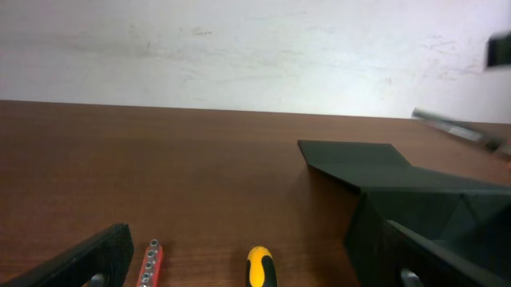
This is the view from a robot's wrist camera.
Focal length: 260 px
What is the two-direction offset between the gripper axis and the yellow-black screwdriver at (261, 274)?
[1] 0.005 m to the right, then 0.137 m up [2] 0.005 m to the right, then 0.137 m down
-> [2]
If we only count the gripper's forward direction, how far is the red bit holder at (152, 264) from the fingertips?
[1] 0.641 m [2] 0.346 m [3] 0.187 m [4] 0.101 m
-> [4]
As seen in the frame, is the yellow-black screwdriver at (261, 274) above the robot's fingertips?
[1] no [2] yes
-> [1]
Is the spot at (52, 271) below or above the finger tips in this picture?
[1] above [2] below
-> [2]
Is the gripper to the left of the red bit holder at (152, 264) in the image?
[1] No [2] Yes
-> [1]
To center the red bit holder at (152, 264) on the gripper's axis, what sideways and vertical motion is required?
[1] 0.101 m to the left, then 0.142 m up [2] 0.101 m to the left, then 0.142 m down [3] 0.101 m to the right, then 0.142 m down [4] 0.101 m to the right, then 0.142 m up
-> [2]
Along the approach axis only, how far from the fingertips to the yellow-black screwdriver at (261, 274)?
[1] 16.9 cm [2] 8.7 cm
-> [2]
